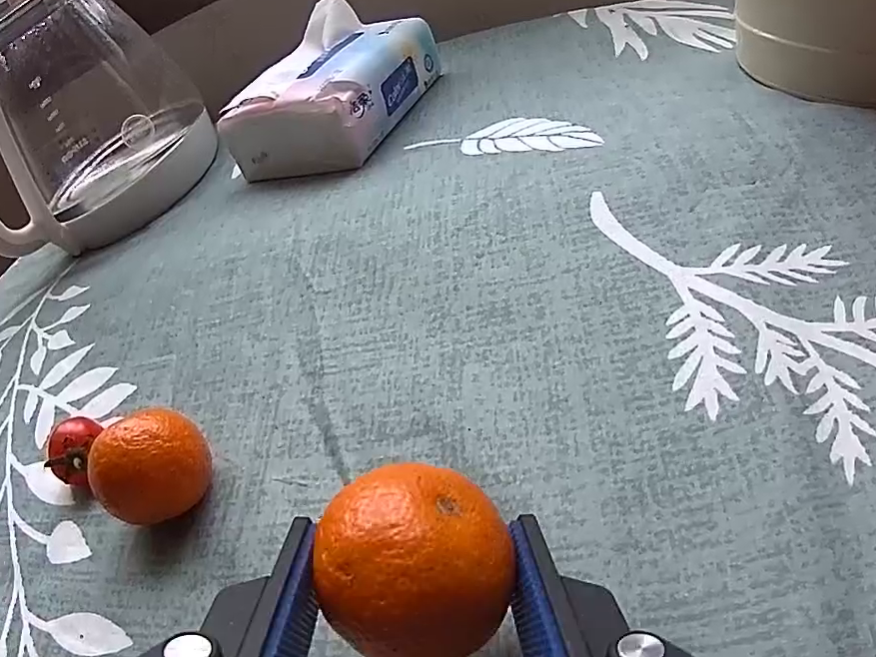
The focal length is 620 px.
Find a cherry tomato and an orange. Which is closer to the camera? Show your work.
Cherry tomato: pixel (72, 435), depth ~ 20.4 cm
Orange: pixel (411, 544), depth ~ 9.8 cm
Depths: 9.8 < 20.4
Closer: orange
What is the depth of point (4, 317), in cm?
36.4
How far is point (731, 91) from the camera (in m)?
0.255
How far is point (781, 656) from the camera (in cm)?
9.9
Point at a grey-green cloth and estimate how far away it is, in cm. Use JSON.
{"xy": [866, 395], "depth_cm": 12.9}
